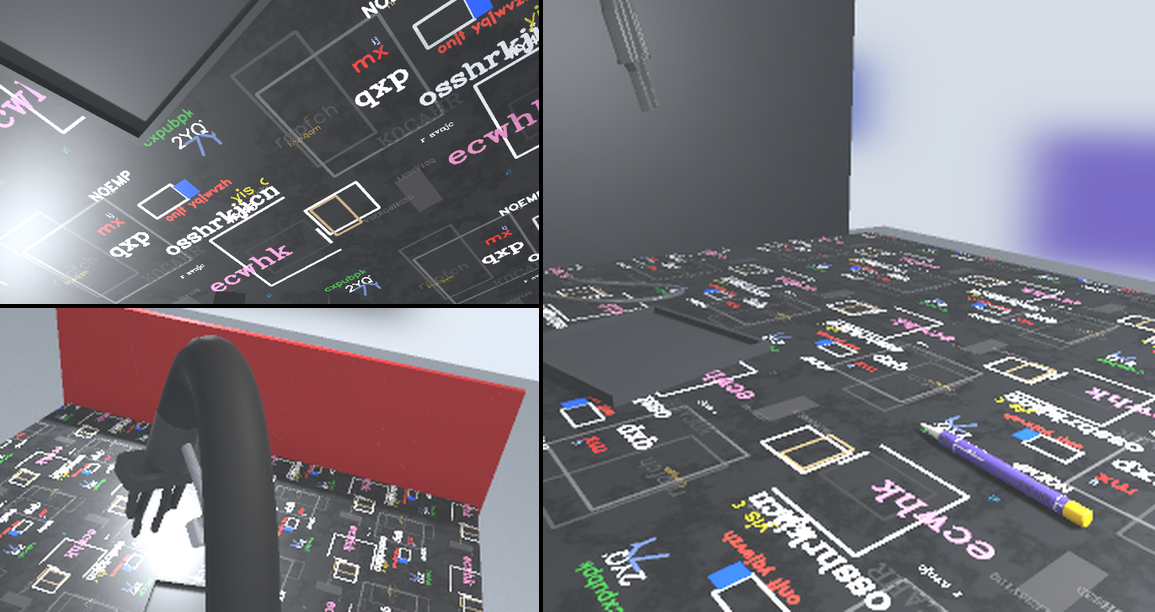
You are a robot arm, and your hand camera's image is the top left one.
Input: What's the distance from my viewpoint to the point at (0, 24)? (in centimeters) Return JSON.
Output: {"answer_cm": 32.8}
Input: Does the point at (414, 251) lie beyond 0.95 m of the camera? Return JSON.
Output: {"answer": false}
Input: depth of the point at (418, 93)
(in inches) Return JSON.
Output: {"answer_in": 15.6}
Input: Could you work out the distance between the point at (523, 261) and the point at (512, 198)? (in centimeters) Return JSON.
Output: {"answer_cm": 10.3}
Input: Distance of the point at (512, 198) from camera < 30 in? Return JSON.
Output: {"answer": true}
